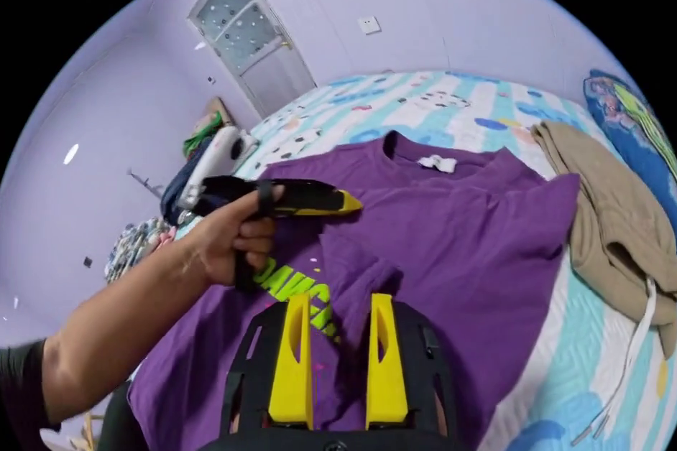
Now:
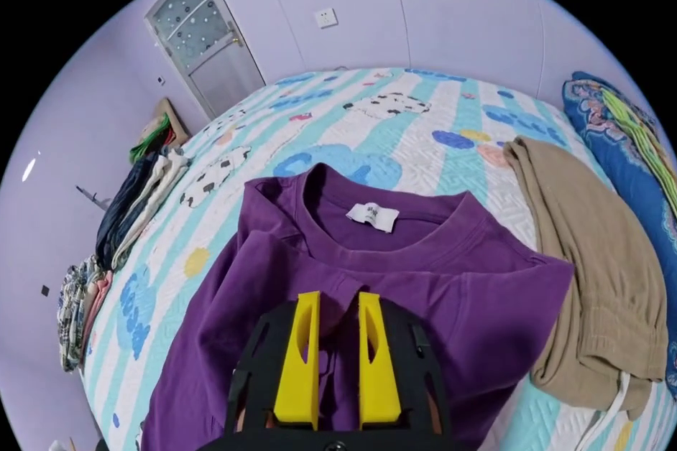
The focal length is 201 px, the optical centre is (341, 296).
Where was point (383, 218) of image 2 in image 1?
[445, 164]
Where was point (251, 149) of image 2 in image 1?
[322, 129]
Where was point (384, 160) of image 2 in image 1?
[439, 133]
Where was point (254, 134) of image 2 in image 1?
[321, 120]
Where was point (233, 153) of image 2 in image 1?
[304, 133]
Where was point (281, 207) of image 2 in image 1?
[362, 160]
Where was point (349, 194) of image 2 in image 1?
[417, 152]
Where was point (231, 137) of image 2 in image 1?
[298, 123]
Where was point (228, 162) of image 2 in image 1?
[301, 138]
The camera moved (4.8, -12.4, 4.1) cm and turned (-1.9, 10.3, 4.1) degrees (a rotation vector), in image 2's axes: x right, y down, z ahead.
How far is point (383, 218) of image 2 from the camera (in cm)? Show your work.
Same point in image 1: (445, 164)
Lens distortion: too large to triangulate
Estimated depth ~ 21.1 cm
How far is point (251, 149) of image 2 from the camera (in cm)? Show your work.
Same point in image 1: (322, 129)
Lens distortion: too large to triangulate
Estimated depth ~ 37.2 cm
